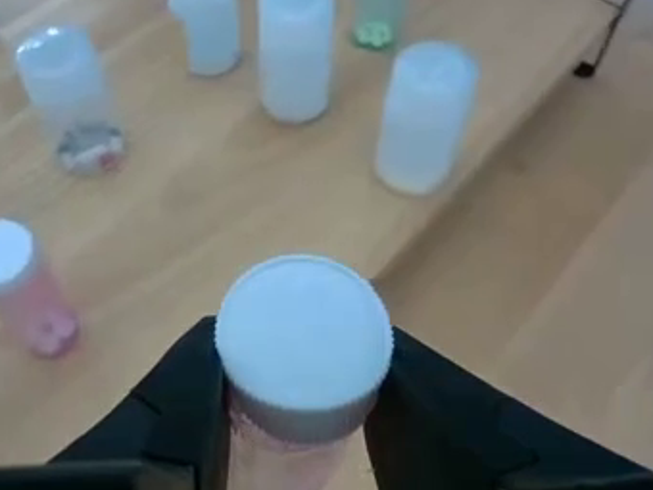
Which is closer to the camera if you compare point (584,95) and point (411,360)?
point (411,360)
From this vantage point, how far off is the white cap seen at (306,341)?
0.093 m
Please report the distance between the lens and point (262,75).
0.299 m
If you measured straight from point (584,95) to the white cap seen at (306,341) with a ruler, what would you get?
0.356 m
